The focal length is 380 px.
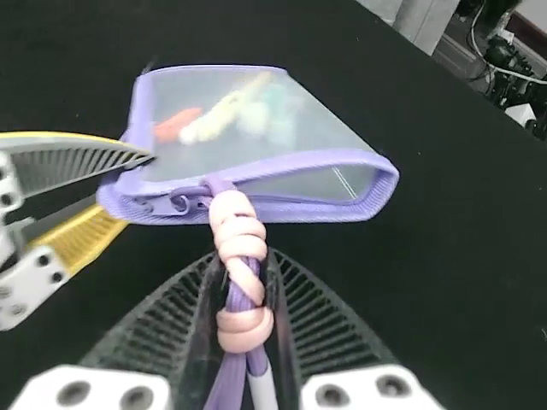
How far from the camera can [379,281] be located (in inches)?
12.69

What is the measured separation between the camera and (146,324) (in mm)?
95

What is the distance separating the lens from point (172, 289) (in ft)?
0.35

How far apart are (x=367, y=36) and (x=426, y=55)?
0.07 metres

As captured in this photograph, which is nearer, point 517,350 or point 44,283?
point 44,283

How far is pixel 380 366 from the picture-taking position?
0.282 ft

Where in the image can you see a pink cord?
(238,231)

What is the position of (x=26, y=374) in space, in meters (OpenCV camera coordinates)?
(-0.166, 0.110, 0.250)

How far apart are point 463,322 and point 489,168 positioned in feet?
0.53

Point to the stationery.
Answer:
(219, 119)

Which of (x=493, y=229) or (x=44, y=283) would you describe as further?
(x=493, y=229)

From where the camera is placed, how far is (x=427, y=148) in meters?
0.38

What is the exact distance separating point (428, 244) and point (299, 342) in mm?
283

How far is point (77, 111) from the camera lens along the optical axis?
328 millimetres

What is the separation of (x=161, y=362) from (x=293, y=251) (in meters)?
0.23

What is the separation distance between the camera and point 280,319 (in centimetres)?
10.1

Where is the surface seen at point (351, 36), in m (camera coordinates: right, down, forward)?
(0.078, -0.185, 0.424)

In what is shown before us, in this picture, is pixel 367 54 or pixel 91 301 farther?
pixel 367 54

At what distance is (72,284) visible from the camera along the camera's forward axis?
0.894ft
